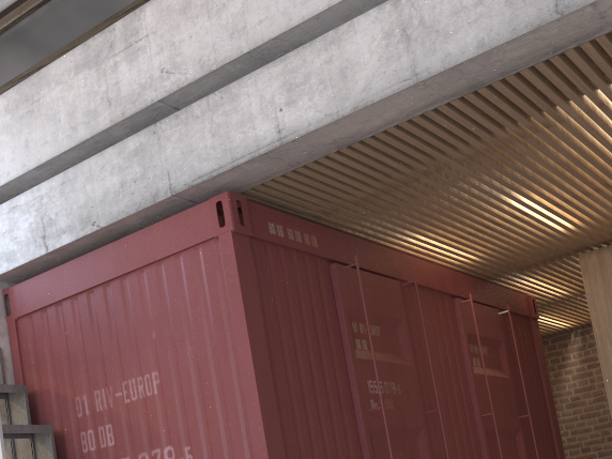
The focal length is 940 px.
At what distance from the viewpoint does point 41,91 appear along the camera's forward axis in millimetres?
6079

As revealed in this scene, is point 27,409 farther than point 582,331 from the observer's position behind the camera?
No

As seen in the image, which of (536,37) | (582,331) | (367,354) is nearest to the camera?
(536,37)

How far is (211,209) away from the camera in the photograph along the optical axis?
5.29 m

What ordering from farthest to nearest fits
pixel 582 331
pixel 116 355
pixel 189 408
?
pixel 582 331 > pixel 116 355 > pixel 189 408

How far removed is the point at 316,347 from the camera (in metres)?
5.61

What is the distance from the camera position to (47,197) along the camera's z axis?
5.91 m

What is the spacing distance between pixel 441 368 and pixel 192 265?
2.54m

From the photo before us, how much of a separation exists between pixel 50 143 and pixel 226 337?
1795 millimetres

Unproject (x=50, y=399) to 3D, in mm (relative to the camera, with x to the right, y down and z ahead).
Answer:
(-1612, 1051, 5791)

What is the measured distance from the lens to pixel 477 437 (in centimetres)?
728

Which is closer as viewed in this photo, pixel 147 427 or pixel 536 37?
pixel 536 37

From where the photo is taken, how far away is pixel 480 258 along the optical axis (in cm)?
780

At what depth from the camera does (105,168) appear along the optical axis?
5.66 metres

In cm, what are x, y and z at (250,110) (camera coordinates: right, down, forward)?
(-29, -60, 513)

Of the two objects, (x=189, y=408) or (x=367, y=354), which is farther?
(x=367, y=354)

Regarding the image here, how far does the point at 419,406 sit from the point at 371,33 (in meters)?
2.74

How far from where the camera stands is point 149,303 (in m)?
5.47

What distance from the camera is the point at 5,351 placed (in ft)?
19.7

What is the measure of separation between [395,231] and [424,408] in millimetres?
1255

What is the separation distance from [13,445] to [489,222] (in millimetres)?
3632

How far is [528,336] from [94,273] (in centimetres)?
472

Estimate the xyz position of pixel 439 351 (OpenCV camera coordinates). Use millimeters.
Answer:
(1009, 912, 7117)
